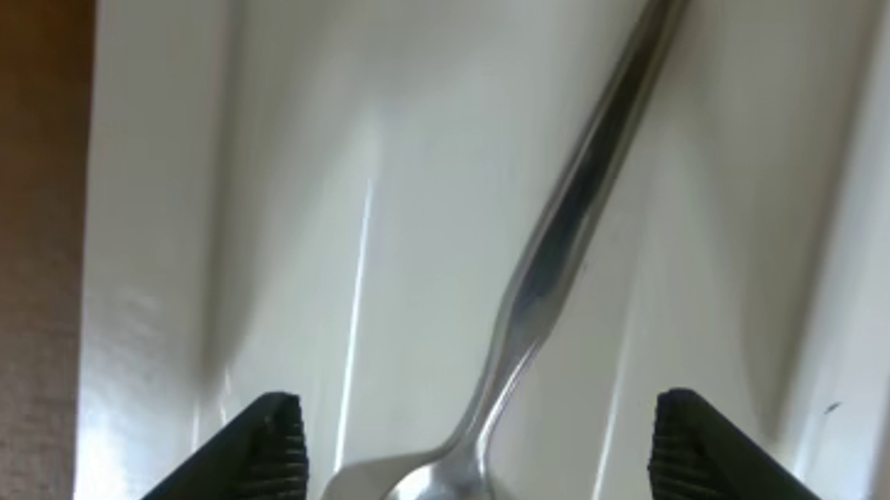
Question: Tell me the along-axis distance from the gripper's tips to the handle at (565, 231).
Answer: roughly 4.8 cm

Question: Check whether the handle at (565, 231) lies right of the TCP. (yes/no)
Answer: yes

